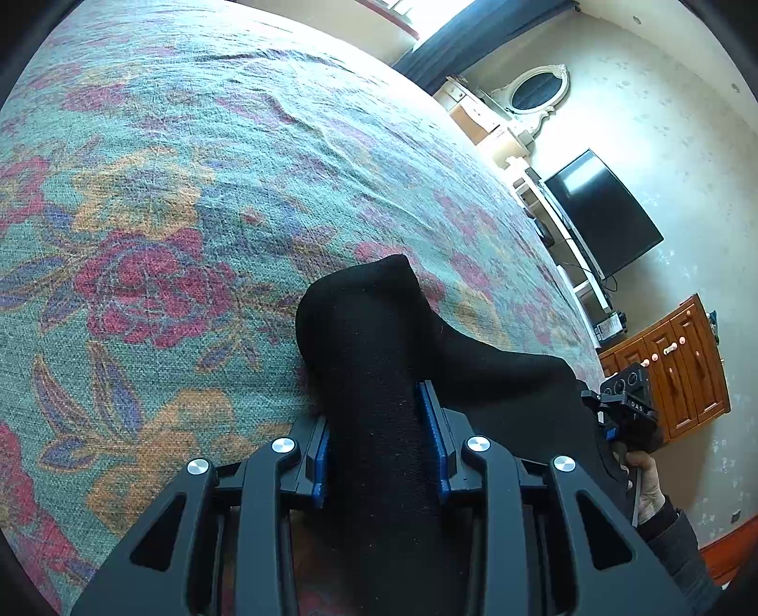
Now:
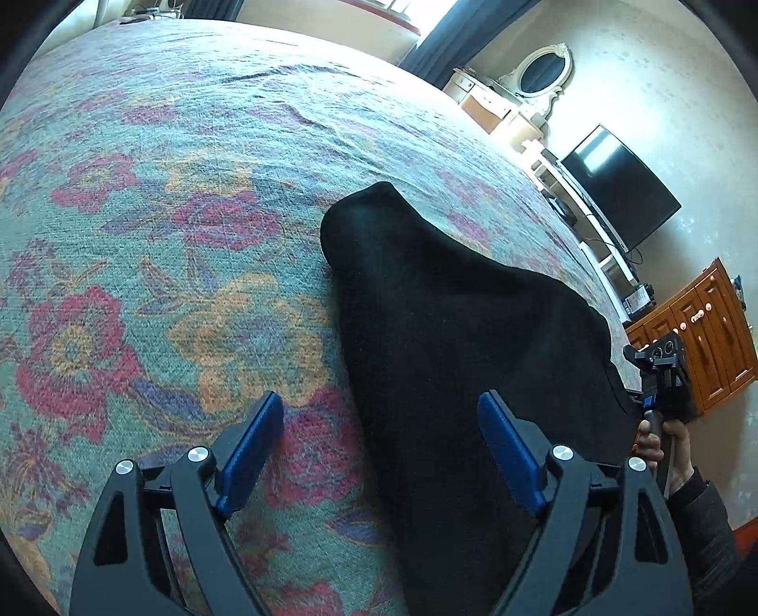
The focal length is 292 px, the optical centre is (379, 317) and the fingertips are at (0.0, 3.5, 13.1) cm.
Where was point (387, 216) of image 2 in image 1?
[395, 315]
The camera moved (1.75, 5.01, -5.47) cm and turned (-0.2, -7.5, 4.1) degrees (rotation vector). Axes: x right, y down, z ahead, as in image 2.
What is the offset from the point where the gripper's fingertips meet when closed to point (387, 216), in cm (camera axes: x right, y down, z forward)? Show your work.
Same point in image 1: (395, 315)
Lens distortion: small
With the camera's turn undone = (395, 315) rotated by (0.2, 7.5, -4.1) degrees = (434, 311)
Parallax in y = 311 - 216 = 95 px
Pixels from centre = 311 - 317 = -6 px
Depth = (focal length × move down - pixels from centre × move ahead) / parallax = (292 × 5.01 - (-6) × (-5.47)) / 95 = (1462.92 - 32.82) / 95 = 1430.1 / 95 = 15.1 cm
Right of the camera ≈ 0.4 cm
Down from the camera ≈ -5.4 cm
From the fingertips = (right, down, depth) - fingertips = (0.4, -5.4, 15.1) - (0.0, 3.5, 13.1) = (0.4, -8.9, 2.0) cm
Between the fingers? no
